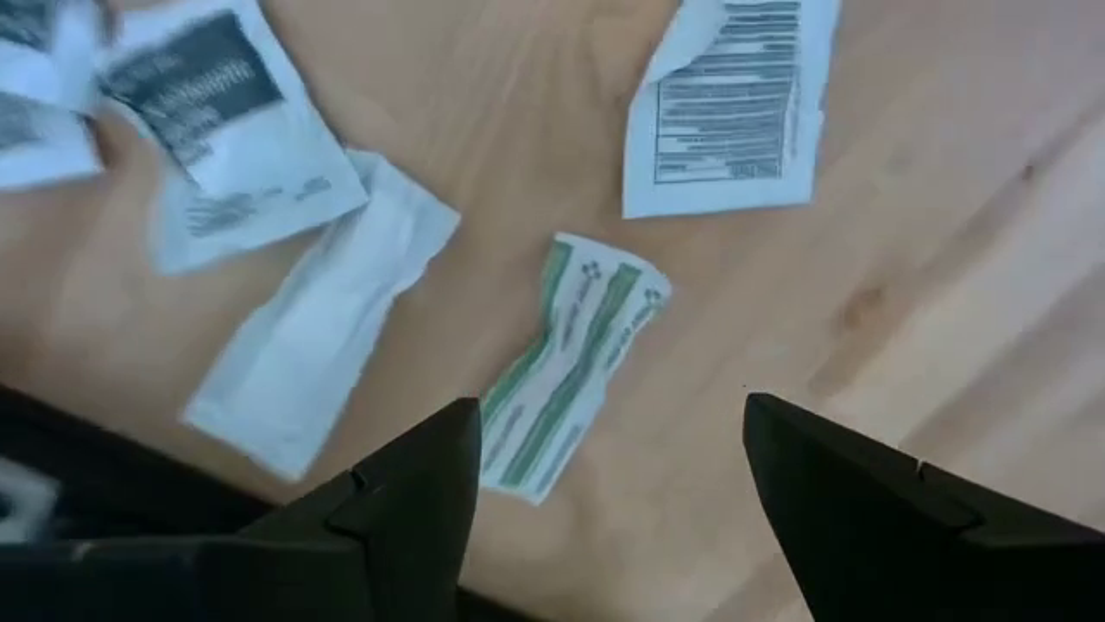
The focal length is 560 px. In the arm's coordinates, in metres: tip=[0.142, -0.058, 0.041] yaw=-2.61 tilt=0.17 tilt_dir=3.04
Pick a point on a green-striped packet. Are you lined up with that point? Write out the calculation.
Green-striped packet: at (570, 367)
Spot straight below the gripper: (570, 311)
Gap right in the image ≈ 0.000 m
Gap up in the image ≈ -0.017 m
Image right, in the arm's axes = (cos(yaw), sin(yaw)) = (cos(-2.61), sin(-2.61)) = (-0.862, -0.507)
Image up, in the arm's axes = (-sin(yaw), cos(yaw)) = (0.507, -0.862)
Move = gap right × image right + gap up × image up = 0.000 × (-0.862, -0.507) + (-0.017) × (0.507, -0.862) = (-0.009, 0.015) m
New position = tip + move = (0.142, -0.058) + (-0.009, 0.015) = (0.133, -0.043) m
Length of the move = √((-0.009)² + 0.015²) = 0.017 m
Lined up (within 0.02 m)? 0.017 < 0.02, so yes
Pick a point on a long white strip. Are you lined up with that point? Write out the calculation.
Long white strip: at (320, 337)
Spot straight below the gripper: (570, 311)
Gap right in the image ≈ -0.065 m
Gap up in the image ≈ -0.001 m
Image right, in the arm's axes = (cos(yaw), sin(yaw)) = (cos(-2.61), sin(-2.61)) = (-0.862, -0.507)
Image up, in the arm's axes = (-sin(yaw), cos(yaw)) = (0.507, -0.862)
Move = gap right × image right + gap up × image up = -0.065 × (-0.862, -0.507) + (-0.001) × (0.507, -0.862) = (0.056, 0.034) m
New position = tip + move = (0.142, -0.058) + (0.056, 0.034) = (0.198, -0.024) m
Length of the move = √(0.056² + 0.034²) = 0.066 m
Lined up (within 0.02 m)? 0.066 ≥ 0.02, so no
